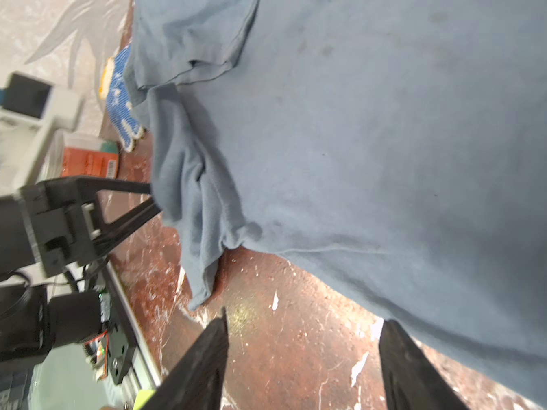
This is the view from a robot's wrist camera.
Would moving the gripper 6 in in its pointing direction leave it still before the grey cloth @ 446,129? Write 1 for yes and 0 for no.
Answer:
0
Must the end effector translate rightward to align with the grey cloth @ 446,129? Write 1 for yes and 0 for no.
Answer:
1
